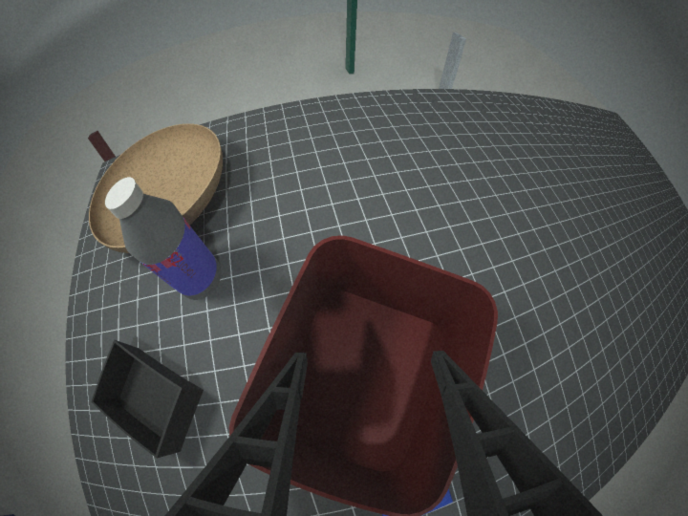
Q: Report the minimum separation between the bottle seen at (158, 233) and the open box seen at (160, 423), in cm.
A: 8
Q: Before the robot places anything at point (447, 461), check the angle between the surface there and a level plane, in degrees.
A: 90
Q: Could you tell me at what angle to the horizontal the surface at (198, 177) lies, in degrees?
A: 23
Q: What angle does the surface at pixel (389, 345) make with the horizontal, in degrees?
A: 0
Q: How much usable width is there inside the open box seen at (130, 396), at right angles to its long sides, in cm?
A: 7
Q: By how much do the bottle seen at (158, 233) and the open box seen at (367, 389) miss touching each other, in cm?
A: 11
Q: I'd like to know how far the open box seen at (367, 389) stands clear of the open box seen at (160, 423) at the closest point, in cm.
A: 7
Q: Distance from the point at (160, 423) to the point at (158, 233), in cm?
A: 20
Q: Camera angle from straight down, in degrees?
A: 26
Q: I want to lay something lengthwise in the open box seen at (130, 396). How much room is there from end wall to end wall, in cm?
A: 10
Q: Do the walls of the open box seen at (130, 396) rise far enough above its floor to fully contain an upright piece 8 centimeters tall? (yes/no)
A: No
